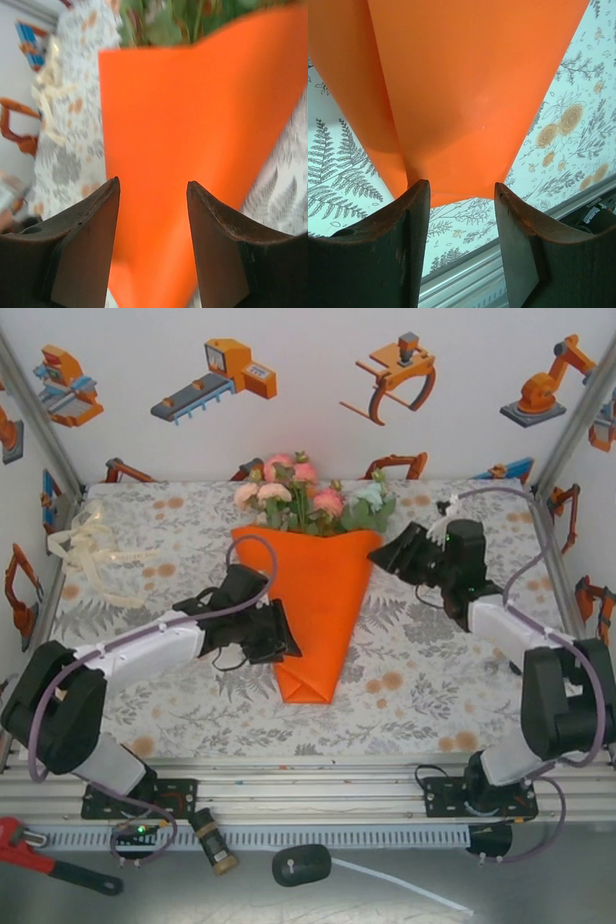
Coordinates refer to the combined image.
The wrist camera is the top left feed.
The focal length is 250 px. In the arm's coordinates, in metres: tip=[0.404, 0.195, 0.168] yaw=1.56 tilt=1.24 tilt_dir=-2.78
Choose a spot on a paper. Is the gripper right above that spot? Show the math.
Paper: at (205, 128)
Going straight down, the gripper lands at: (265, 195)
Error right in the picture ≈ -0.028 m
Error up in the picture ≈ 0.063 m
Picture right, in the arm's axes = (cos(yaw), sin(yaw)) = (cos(1.56), sin(1.56)) = (0.011, 1.000)
Picture up, in the arm's axes = (-sin(yaw), cos(yaw)) = (-1.000, 0.011)
Move = error right × picture right + error up × picture up = -0.028 × (0.011, 1.000) + 0.063 × (-1.000, 0.011) = (-0.063, -0.027) m
Target = tip + move = (0.404, 0.195) + (-0.063, -0.027) = (0.341, 0.168) m
Length of the move = √((-0.063)² + (-0.027)²) = 0.069 m
Lined up (within 0.02 m)? 0.069 ≥ 0.02, so no
